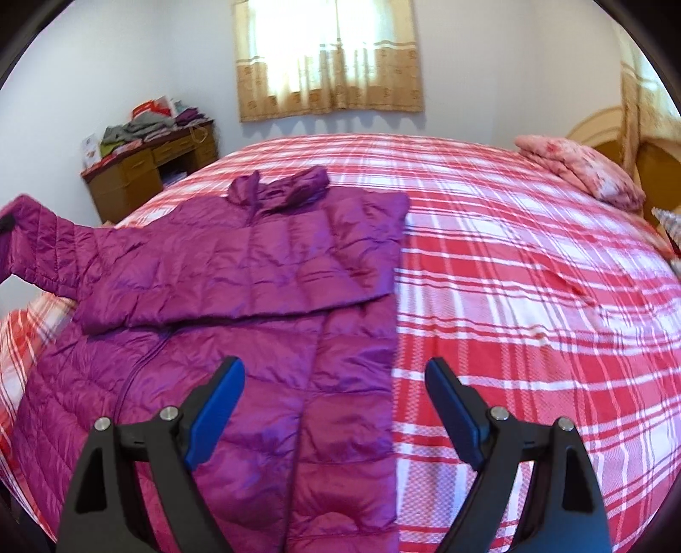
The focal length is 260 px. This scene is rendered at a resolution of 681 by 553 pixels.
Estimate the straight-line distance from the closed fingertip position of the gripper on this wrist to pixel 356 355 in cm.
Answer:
3.3

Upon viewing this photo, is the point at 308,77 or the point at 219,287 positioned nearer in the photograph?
the point at 219,287

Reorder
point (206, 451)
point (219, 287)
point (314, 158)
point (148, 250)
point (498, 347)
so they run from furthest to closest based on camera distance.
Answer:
point (314, 158) > point (148, 250) > point (219, 287) > point (498, 347) > point (206, 451)

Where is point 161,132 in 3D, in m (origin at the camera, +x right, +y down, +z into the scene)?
(-1.257, -1.166, 1.345)

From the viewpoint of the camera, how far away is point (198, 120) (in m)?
1.68

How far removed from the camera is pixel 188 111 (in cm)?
162.6

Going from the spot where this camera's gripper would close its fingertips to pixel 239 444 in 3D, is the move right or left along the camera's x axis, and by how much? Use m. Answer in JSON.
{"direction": "left", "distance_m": 0.052}

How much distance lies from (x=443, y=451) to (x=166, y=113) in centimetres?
261.8

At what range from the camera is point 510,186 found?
471 millimetres

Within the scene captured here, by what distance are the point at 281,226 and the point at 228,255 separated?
7.0cm

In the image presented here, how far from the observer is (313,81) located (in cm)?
151.2

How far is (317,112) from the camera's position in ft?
5.49

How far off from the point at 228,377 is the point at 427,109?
216.9 centimetres

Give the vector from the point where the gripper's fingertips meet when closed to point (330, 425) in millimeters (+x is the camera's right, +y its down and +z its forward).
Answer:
(-3, 37, 0)

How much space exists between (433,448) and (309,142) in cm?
109.7

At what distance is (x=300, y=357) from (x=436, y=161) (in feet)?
2.31

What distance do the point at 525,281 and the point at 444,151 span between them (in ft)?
2.39

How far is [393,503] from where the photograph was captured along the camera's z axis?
0.10 m

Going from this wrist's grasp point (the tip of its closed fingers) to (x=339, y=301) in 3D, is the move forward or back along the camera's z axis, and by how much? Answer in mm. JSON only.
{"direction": "forward", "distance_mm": 64}

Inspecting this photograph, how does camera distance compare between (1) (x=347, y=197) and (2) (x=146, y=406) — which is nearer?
(2) (x=146, y=406)

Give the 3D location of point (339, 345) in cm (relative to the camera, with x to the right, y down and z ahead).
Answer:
(0.5, 3.5, 16.5)

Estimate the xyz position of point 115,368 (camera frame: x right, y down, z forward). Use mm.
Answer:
(-186, 66, 158)

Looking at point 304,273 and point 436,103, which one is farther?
point 436,103

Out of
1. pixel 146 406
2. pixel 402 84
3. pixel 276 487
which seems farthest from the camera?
pixel 402 84

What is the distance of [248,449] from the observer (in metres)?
0.12

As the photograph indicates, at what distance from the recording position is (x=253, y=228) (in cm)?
29.0

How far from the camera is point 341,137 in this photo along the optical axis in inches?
40.19
